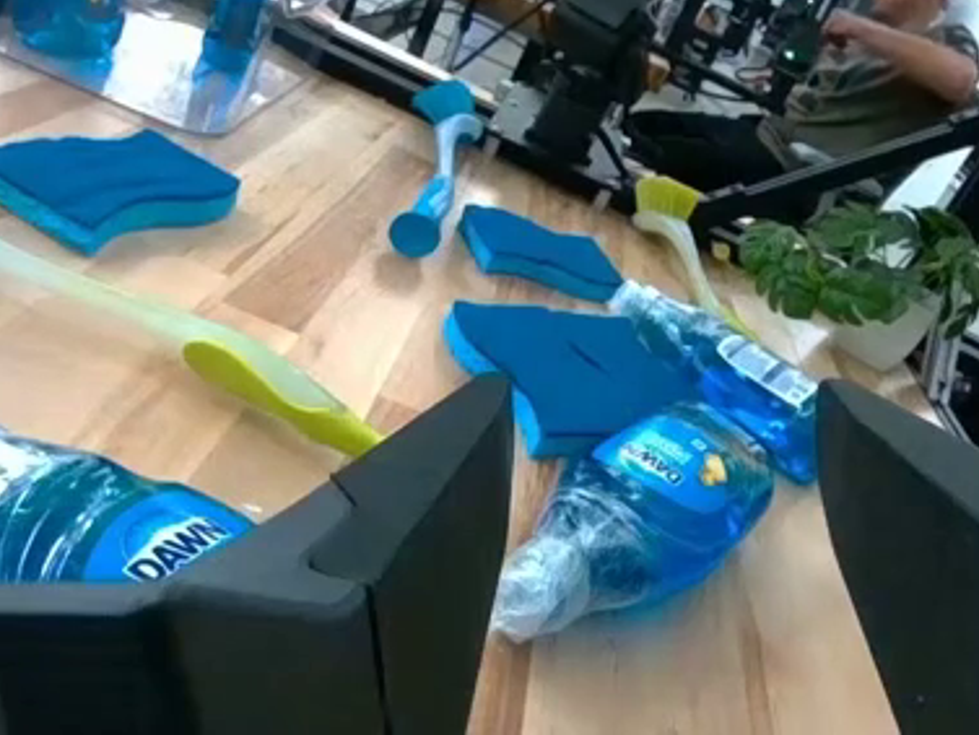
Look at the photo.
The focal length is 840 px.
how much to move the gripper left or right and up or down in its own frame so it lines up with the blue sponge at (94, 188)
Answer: 25.2cm left, then 3.9cm down
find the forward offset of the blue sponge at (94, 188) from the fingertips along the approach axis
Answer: Approximately 28.7cm
